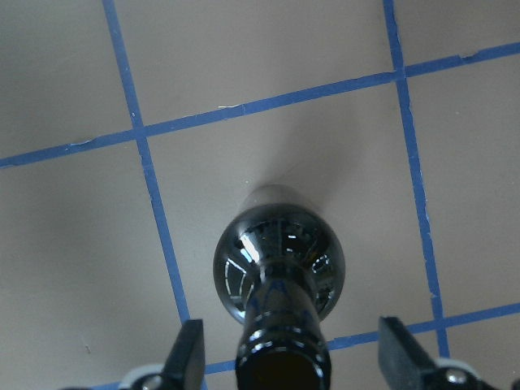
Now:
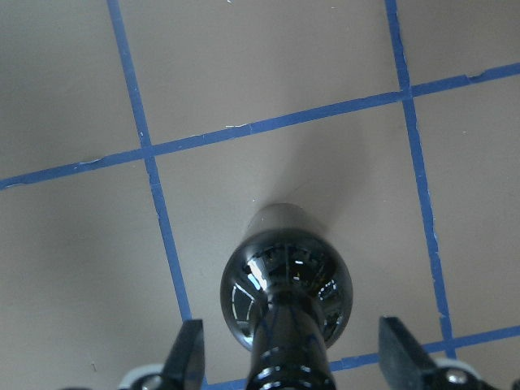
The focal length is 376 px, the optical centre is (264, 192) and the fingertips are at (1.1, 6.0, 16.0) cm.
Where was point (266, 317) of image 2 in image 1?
[259, 289]
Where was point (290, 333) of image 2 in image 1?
[282, 300]
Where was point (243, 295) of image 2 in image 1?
[235, 269]
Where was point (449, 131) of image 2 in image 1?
[442, 111]
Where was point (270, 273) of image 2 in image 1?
[262, 246]
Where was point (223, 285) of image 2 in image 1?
[215, 261]
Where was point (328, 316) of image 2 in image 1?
[321, 289]
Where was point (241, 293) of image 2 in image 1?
[234, 268]
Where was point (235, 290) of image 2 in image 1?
[228, 265]
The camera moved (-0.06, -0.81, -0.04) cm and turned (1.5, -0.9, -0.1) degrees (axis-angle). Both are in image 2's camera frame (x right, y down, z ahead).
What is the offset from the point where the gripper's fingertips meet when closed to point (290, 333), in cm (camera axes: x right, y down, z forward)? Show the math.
Match in image 1: (282, 300)
Lens distortion: small
Without the rotation = (282, 300) rotated by (-1.5, 0.9, 0.1) degrees = (288, 311)
Shift in y = 311 - 333 = -22 px
Pixels from centre = 311 - 192 = 119 px
Depth = (focal length · move down - pixels from centre · move ahead) / shift = (376 · (-0.81) - 119 · (-0.04)) / (-22) = (-304.56 - (-4.76)) / (-22) = -299.8 / (-22) = 13.6 cm
Right of the camera = (x - centre x) · depth / focal length = (290 - 264) · 13.6 / 376 = 0.9 cm
Down from the camera = (y - centre y) · depth / focal length = (333 - 192) · 13.6 / 376 = 5.1 cm
Offset = (right, down, depth) - fingertips = (0.9, 5.1, 13.6) - (1.1, 6.0, 16.0) = (-0.2, -0.9, -2.4) cm
Would the fingertips close on that exact spot? maybe
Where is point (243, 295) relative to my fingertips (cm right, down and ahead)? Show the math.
Match in image 1: (235, 269)
Lens distortion: small
Without the rotation = (235, 269) rotated by (-1.5, 0.9, 0.1) degrees = (241, 279)
Shift in y = 279 - 295 = -16 px
Pixels from centre = 279 - 192 = 87 px
Depth = (focal length · move down - pixels from centre · move ahead) / shift = (376 · (-0.81) - 87 · (-0.04)) / (-16) = (-304.56 - (-3.48)) / (-16) = -301.08 / (-16) = 18.8 cm
Right of the camera = (x - centre x) · depth / focal length = (243 - 264) · 18.8 / 376 = -1.1 cm
Down from the camera = (y - centre y) · depth / focal length = (295 - 192) · 18.8 / 376 = 5.2 cm
Offset = (right, down, depth) - fingertips = (-1.1, 5.2, 18.8) - (1.1, 6.0, 16.0) = (-2.2, -0.8, 2.8) cm
Would the fingertips close on that exact spot? no
